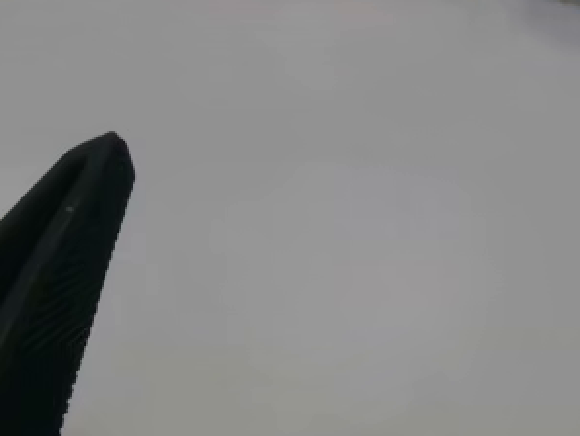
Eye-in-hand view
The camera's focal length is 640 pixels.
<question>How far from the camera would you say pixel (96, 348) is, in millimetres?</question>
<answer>249 mm</answer>
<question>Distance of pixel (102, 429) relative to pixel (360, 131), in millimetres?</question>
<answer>198 mm</answer>
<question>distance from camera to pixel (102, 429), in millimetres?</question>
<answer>228 mm</answer>
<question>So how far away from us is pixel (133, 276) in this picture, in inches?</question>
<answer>10.7 in</answer>
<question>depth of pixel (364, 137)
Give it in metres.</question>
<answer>0.342 m</answer>
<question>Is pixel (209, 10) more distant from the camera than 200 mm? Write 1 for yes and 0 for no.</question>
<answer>1</answer>
